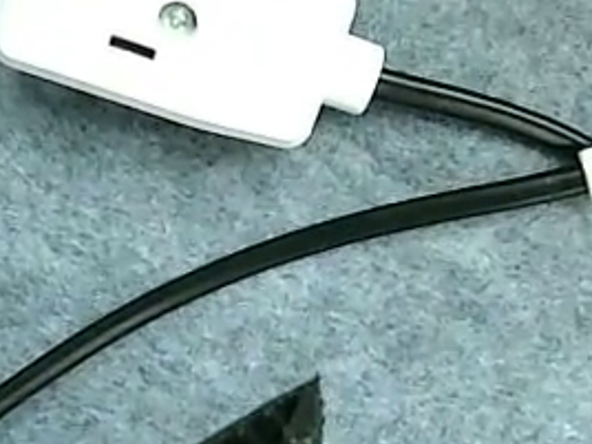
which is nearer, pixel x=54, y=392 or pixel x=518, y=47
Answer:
pixel x=518, y=47
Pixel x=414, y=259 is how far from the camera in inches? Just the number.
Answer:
7.0
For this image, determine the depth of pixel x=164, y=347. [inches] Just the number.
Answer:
7.4
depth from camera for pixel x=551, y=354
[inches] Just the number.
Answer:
7.2
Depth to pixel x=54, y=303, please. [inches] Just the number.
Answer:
7.3
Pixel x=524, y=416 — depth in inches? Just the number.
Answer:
7.3
